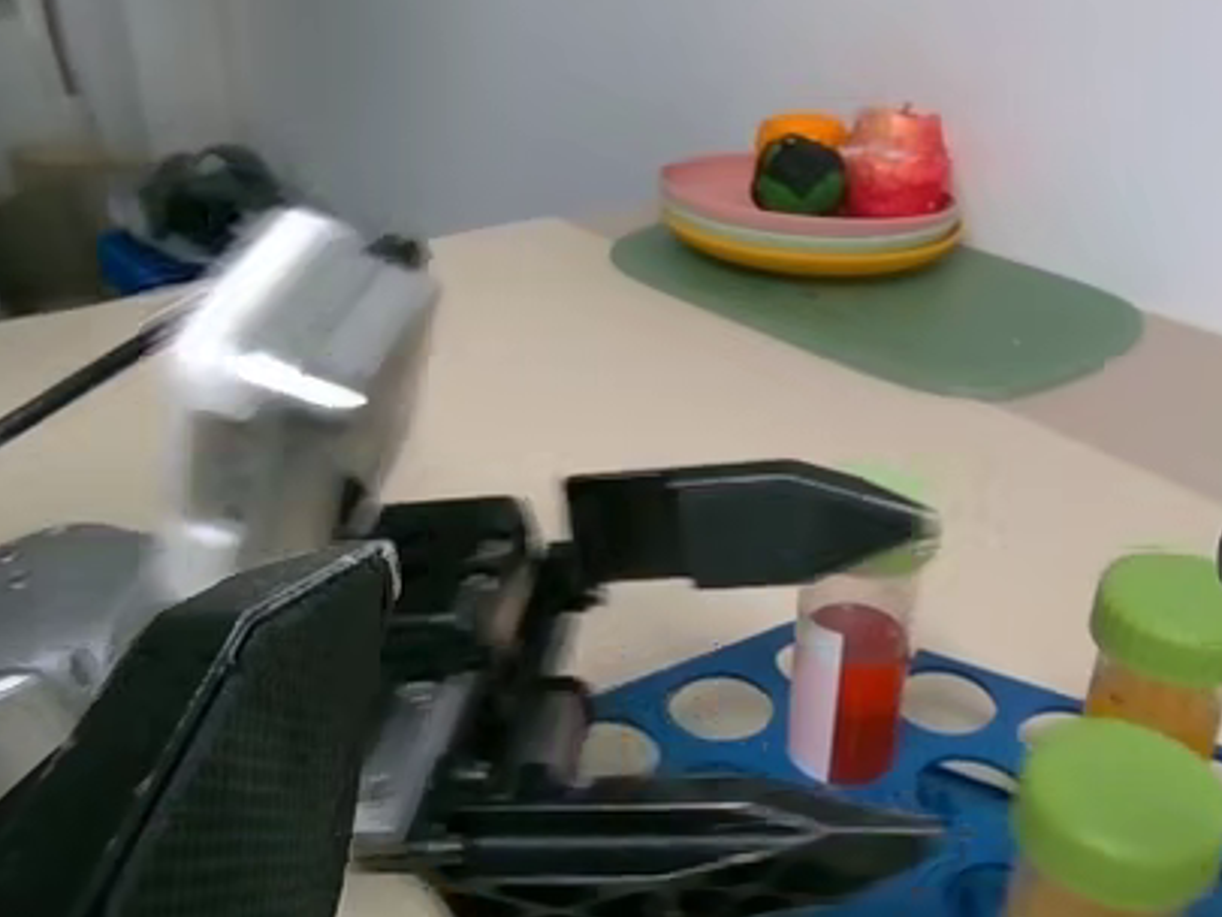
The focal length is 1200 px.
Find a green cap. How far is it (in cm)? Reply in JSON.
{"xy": [1123, 815], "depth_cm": 18.3}
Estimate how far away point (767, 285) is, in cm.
73.6
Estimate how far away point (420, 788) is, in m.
0.187
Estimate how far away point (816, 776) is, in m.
0.294
